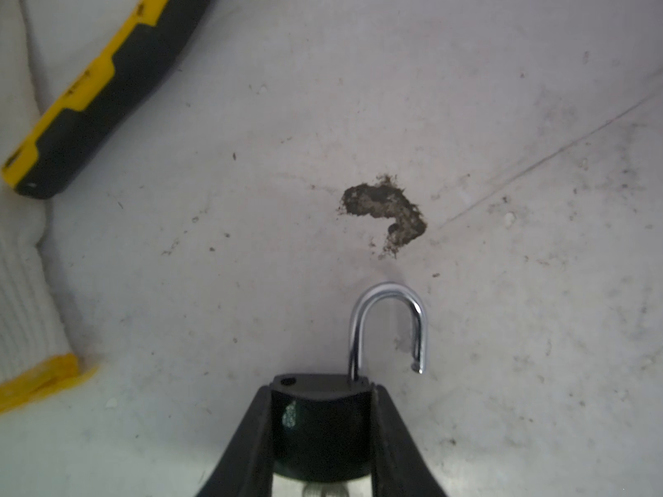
Find the distance between pixel [304, 191] and the camera. Reply in plain English.

Pixel [304, 191] has a depth from the camera of 10.4 cm.

From this vantage point, how far off is pixel [59, 302]? Reply in plain English.

From the viewpoint of this photo, pixel [59, 302] is 10.2 cm away.

what is distance of pixel [463, 85] to the camera
Reply in plain English.

From the lens, pixel [463, 85] is about 10.6 cm away.

